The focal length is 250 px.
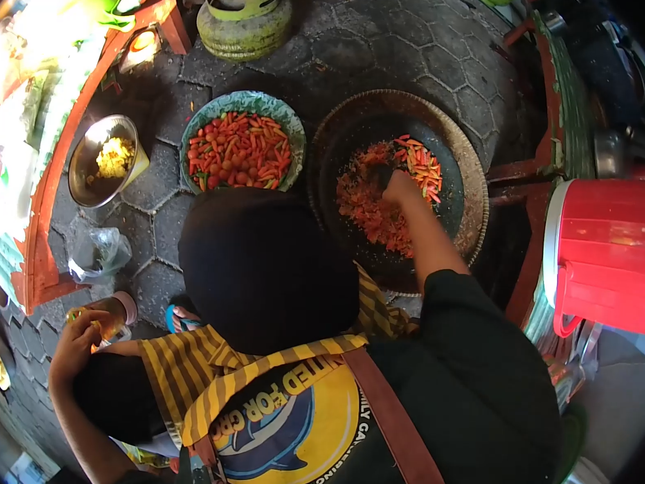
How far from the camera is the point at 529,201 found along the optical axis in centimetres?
54.2

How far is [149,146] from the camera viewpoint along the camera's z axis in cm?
54.1

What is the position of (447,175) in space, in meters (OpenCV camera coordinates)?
(0.348, -0.182, 0.617)

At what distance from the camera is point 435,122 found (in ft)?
2.220

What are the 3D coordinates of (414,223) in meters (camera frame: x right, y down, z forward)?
(0.160, -0.032, 0.418)

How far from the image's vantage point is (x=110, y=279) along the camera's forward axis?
1.755 feet

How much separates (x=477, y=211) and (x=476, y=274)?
28.2 cm

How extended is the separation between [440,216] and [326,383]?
578 mm

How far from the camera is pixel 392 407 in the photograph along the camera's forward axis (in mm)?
161

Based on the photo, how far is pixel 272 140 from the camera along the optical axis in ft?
1.904

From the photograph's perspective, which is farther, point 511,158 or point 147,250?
point 511,158

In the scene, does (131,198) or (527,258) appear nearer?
(527,258)

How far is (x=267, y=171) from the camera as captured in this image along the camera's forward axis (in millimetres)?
563

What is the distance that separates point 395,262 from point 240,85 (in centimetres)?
64.5

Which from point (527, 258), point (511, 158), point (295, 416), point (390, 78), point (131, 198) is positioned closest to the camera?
point (295, 416)

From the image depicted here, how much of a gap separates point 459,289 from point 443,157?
1.472 ft

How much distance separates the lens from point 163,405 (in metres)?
0.246

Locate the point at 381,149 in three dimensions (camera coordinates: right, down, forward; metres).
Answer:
(0.152, -0.234, 0.596)

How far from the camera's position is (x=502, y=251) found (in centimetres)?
79.1

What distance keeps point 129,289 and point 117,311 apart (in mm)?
119

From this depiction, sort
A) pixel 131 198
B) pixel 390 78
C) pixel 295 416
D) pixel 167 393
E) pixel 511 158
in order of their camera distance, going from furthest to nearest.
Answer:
1. pixel 511 158
2. pixel 390 78
3. pixel 131 198
4. pixel 167 393
5. pixel 295 416

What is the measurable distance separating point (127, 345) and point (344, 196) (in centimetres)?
54.0

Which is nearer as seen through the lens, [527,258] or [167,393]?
[167,393]
